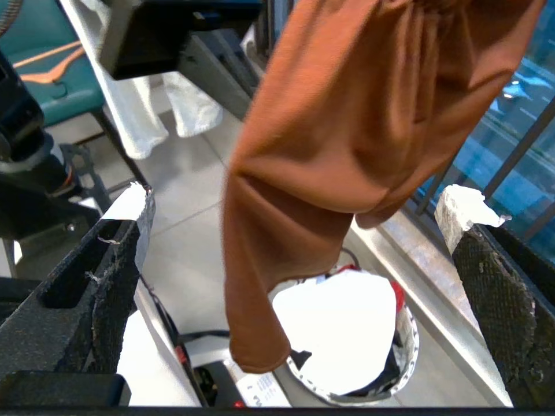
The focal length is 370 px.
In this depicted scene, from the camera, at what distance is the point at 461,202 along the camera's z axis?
0.108 m

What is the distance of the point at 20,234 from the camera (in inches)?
9.11

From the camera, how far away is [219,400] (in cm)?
96.4

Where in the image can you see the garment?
(347, 115)

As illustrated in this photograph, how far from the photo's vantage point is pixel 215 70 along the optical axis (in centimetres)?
22.3

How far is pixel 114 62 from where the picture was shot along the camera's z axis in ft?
0.667

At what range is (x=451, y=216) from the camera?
10.9cm

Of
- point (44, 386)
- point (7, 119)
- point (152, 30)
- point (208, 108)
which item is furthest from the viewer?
point (208, 108)

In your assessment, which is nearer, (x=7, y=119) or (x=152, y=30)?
(x=152, y=30)

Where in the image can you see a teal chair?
[39,48]

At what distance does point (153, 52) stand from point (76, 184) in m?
0.424

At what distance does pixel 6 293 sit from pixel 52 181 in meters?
0.407

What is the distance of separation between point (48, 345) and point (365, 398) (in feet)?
3.007

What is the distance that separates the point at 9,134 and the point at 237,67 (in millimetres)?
359

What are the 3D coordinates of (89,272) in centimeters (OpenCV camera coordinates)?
(-4.2, 1.5, 8.2)

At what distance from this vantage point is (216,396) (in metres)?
0.977

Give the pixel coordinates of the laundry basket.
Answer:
(407, 338)

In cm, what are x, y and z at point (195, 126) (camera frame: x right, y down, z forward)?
(-28.1, -28.0, 127.0)

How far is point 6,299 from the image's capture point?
0.182m
